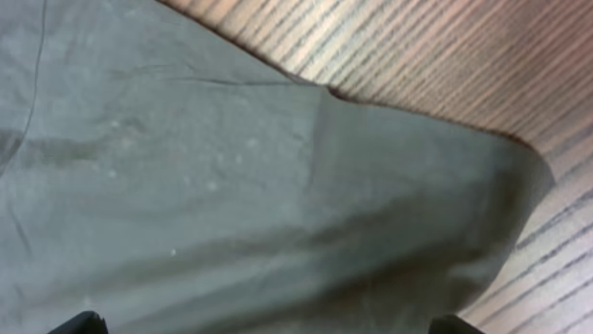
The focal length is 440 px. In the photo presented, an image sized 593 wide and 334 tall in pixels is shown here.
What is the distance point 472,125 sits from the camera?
7.32 inches

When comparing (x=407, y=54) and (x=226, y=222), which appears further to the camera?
(x=226, y=222)

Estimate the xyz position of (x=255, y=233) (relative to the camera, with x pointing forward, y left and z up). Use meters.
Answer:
(0.225, 0.021, -0.034)

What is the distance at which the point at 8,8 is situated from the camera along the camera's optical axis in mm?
227

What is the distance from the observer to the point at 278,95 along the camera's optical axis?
20.3cm

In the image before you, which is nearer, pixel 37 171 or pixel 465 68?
pixel 465 68

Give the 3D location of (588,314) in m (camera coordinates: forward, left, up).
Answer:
(0.195, -0.126, -0.064)

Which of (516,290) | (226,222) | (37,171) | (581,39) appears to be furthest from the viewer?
(37,171)

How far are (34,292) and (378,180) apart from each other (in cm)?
24.0

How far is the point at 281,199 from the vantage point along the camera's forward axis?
0.711 ft

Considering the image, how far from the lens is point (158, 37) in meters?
0.209

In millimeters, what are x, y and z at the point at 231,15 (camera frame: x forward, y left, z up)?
(198, 30, 69)

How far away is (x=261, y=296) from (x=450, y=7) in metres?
0.165

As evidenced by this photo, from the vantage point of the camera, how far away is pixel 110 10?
21.2 cm

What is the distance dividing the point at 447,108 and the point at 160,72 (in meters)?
0.135

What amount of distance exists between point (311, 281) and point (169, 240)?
82 mm

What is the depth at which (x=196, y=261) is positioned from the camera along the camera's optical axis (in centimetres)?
24.0

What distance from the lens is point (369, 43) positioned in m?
0.187

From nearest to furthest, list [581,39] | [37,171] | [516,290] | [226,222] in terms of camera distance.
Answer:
1. [581,39]
2. [516,290]
3. [226,222]
4. [37,171]

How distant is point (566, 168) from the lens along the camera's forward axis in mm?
182

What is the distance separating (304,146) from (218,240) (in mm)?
72

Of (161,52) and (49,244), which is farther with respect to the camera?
(49,244)

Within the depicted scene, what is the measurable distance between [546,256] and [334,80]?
118mm
